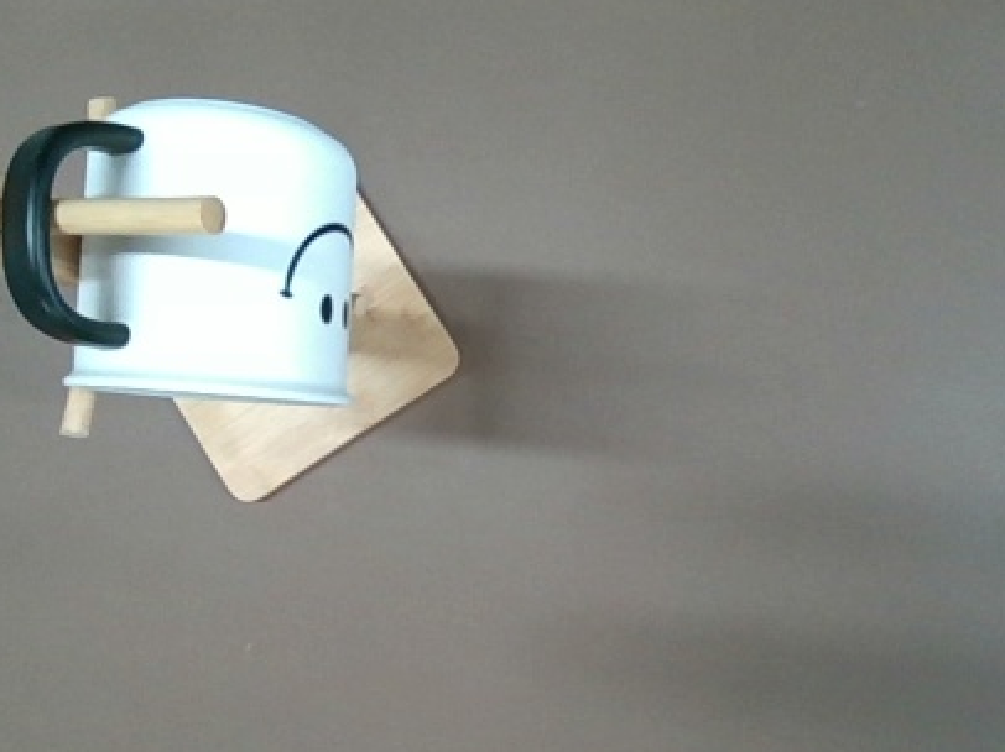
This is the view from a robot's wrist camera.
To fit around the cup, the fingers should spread 4.1 inches.
